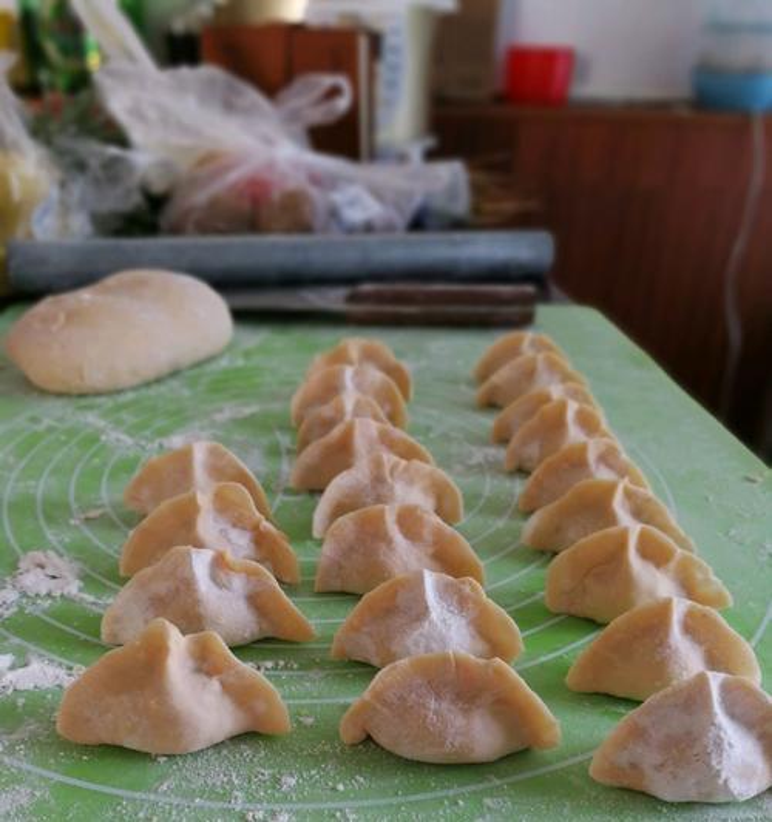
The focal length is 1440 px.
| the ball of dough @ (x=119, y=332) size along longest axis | 13.4 centimetres. |
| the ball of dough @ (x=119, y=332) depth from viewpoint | 84.7 centimetres. |
